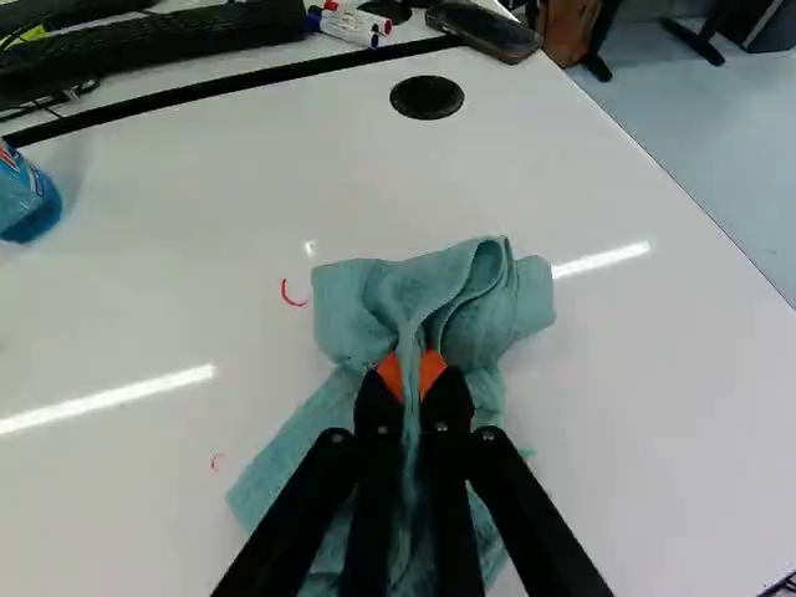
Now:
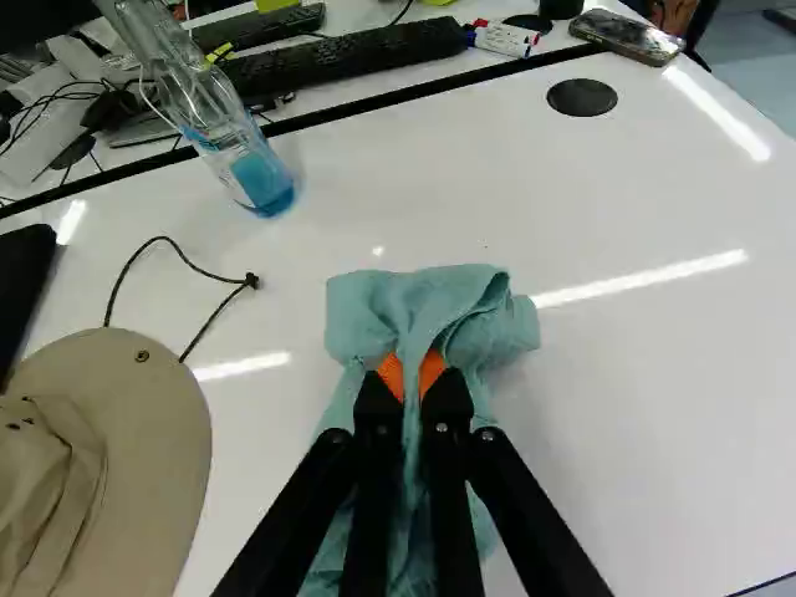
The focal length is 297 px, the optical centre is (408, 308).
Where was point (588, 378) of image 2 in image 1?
hidden
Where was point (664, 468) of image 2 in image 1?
hidden
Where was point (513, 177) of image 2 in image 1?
[333, 190]
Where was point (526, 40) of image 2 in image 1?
[374, 28]
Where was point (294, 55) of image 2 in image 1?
[98, 35]
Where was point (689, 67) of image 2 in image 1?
[547, 67]
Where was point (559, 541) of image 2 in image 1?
on the gripper
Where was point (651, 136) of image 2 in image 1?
[492, 143]
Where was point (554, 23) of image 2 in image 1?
[413, 11]
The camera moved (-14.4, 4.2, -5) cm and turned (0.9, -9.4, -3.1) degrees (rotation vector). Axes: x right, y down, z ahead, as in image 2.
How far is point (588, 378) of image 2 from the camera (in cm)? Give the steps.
Same point in image 1: hidden, so can't triangulate
Estimated depth ≈ 23.9 cm
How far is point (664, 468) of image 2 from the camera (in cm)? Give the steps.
Same point in image 1: hidden, so can't triangulate
Estimated depth ≈ 20.4 cm
